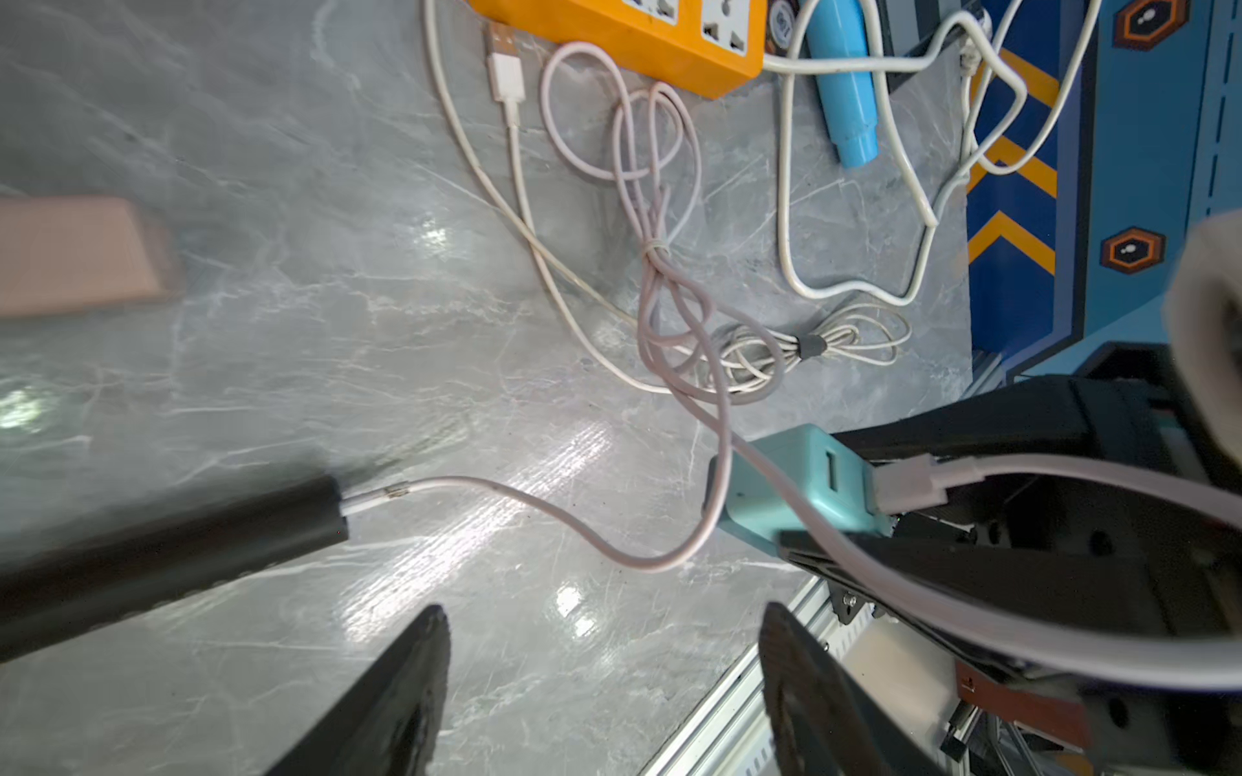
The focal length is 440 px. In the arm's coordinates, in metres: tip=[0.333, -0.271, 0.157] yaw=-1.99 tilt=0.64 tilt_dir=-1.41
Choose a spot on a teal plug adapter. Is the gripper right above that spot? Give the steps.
Teal plug adapter: at (821, 464)
Where the gripper would land: (455, 456)
Offset right in the image ≈ 0.077 m
Offset up in the image ≈ 0.021 m
Image right, in the arm's axes = (cos(yaw), sin(yaw)) = (cos(-1.99), sin(-1.99)) = (-0.407, -0.913)
Image up, in the arm's axes = (-sin(yaw), cos(yaw)) = (0.913, -0.407)
Move = offset right × image right + offset up × image up = 0.077 × (-0.407, -0.913) + 0.021 × (0.913, -0.407) = (-0.012, -0.079) m
New position = tip + move = (0.333, -0.271) + (-0.012, -0.079) = (0.321, -0.350) m
Distance to move = √((-0.012)² + (-0.079)²) = 0.080 m
Lined up (within 0.02 m)? 0.080 ≥ 0.02, so no
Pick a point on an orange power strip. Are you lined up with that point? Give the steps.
Orange power strip: at (692, 44)
Where the gripper would land: (455, 456)
Offset right in the image ≈ 0.119 m
Offset up in the image ≈ 0.191 m
Image right, in the arm's axes = (cos(yaw), sin(yaw)) = (cos(-1.99), sin(-1.99)) = (-0.407, -0.913)
Image up, in the arm's axes = (-sin(yaw), cos(yaw)) = (0.913, -0.407)
Move = offset right × image right + offset up × image up = 0.119 × (-0.407, -0.913) + 0.191 × (0.913, -0.407) = (0.126, -0.186) m
New position = tip + move = (0.333, -0.271) + (0.126, -0.186) = (0.459, -0.457) m
Distance to move = √(0.126² + (-0.186)²) = 0.225 m
Lined up (within 0.02 m)? 0.225 ≥ 0.02, so no
